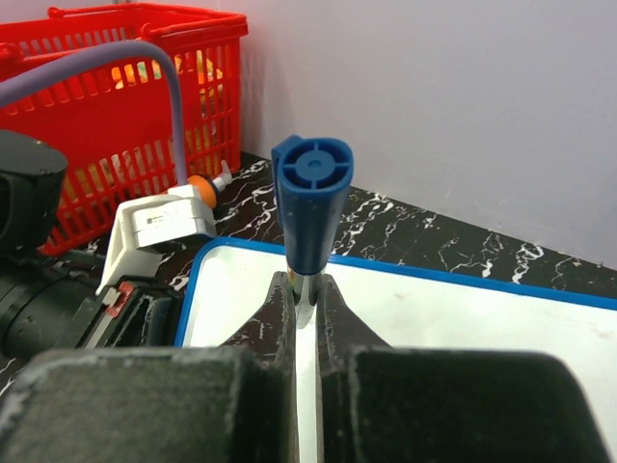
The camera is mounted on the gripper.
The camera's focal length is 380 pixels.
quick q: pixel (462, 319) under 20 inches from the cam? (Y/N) Y
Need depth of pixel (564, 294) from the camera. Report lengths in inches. The depth is 7.6 inches.
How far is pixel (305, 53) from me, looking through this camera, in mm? 539 millimetres, roughly.
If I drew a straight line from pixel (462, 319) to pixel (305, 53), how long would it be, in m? Approximately 0.466 metres.
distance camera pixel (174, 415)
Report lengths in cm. That's 3.2 centimetres.
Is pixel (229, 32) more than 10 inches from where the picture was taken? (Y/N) Y
